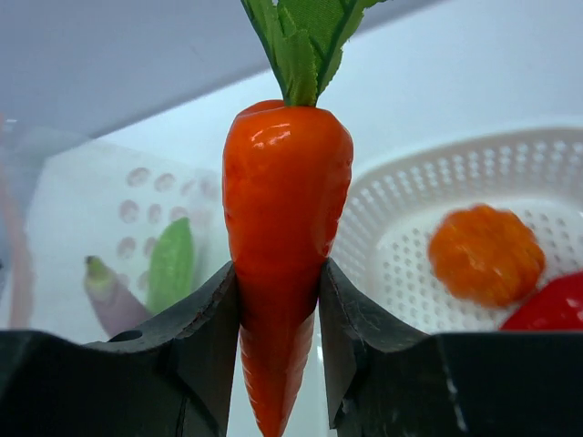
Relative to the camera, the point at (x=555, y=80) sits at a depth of 35 cm.
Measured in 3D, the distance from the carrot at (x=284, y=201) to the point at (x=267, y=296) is 4 cm.
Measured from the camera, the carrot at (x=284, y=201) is 11 cm away.
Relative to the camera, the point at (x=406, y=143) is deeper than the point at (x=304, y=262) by 28 cm.
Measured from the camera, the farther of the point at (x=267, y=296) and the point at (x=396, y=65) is the point at (x=396, y=65).
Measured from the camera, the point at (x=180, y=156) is 58 cm away.
